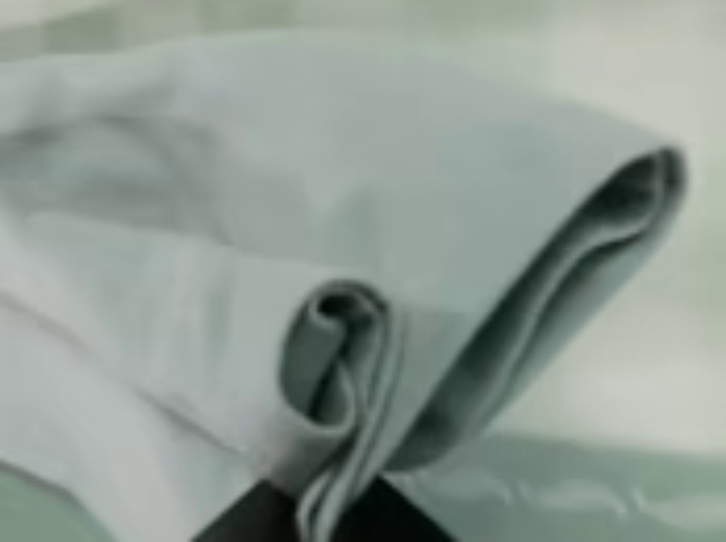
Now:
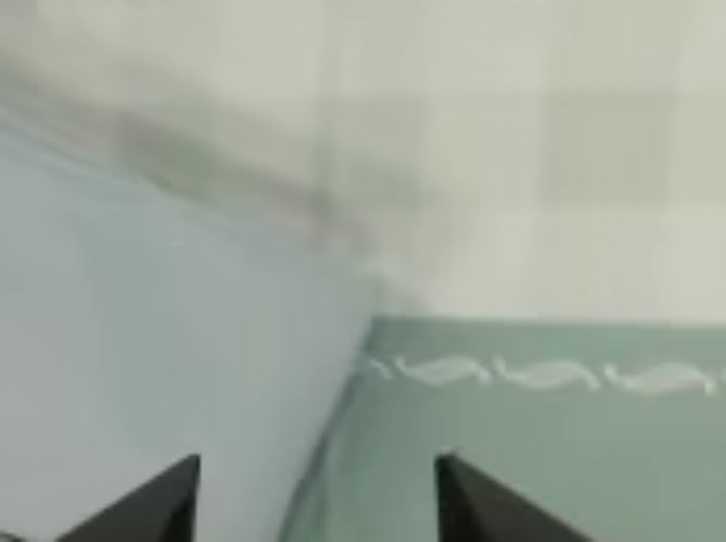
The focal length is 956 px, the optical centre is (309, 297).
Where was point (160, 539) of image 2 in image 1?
on the gripper
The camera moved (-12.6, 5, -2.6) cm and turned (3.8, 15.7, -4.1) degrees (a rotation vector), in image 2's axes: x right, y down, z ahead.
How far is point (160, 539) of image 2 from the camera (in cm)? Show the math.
Same point in image 1: it moves with the camera, so can't triangulate
Depth ≈ 15.9 cm
